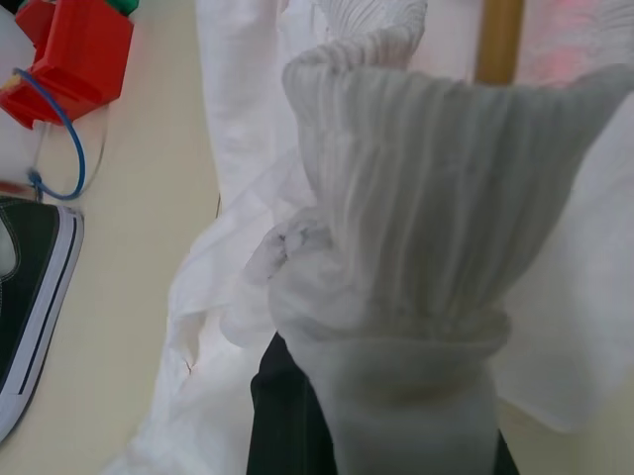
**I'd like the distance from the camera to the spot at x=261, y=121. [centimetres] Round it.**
22 centimetres

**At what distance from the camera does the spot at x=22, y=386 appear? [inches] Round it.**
14 inches

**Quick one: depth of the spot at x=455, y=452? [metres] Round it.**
0.06 metres

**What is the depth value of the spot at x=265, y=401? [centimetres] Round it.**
7 centimetres

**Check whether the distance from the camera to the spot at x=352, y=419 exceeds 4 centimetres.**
Yes

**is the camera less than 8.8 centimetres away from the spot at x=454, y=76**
No

